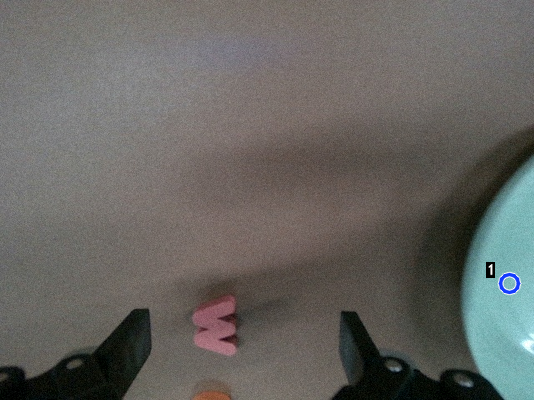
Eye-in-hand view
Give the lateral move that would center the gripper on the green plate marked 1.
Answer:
Right: 15.0 cm
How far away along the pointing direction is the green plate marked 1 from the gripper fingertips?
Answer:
About 2.1 cm
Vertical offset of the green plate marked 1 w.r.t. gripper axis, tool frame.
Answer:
Up: 1.0 cm
